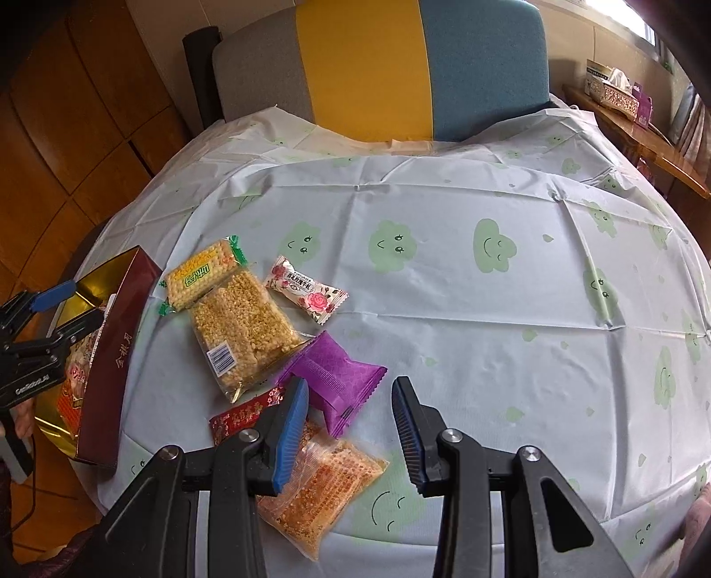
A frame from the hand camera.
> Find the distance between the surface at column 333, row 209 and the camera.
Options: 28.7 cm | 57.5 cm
28.7 cm
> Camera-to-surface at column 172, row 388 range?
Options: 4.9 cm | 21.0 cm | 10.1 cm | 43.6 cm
21.0 cm
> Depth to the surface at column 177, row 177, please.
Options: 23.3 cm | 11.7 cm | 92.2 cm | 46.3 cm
46.3 cm
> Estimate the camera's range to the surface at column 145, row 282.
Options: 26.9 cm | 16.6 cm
26.9 cm
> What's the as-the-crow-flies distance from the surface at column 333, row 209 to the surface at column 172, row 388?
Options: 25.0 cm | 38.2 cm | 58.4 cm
25.0 cm
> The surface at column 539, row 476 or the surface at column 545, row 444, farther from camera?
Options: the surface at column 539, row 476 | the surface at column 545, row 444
the surface at column 545, row 444
